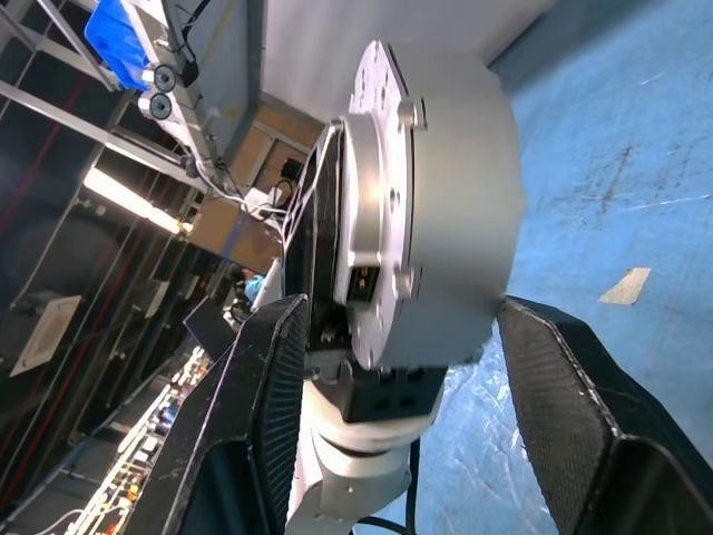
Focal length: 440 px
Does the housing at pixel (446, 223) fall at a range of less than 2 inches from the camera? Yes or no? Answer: No
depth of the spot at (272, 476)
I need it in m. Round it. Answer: It's about 0.07 meters away.
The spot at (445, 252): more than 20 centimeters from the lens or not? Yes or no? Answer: No
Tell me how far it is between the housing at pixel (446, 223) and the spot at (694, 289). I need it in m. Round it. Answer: I'd say 0.20 meters.
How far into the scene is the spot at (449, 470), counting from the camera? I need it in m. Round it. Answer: 0.33 meters.
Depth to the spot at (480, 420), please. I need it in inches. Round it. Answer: It's about 13 inches away.
